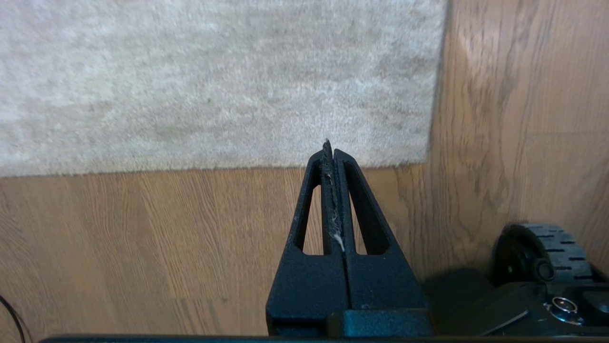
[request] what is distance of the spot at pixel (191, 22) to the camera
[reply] Approx. 17.0 inches
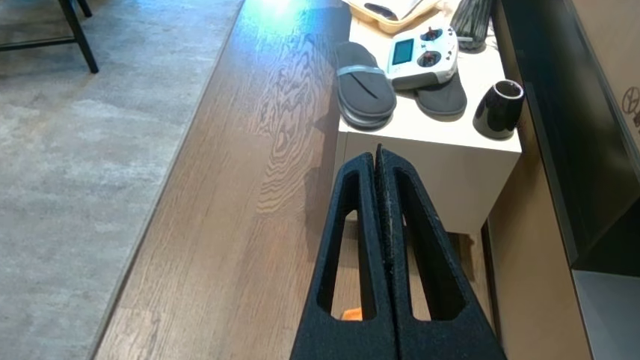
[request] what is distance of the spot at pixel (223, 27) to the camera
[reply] Approx. 74.8 inches
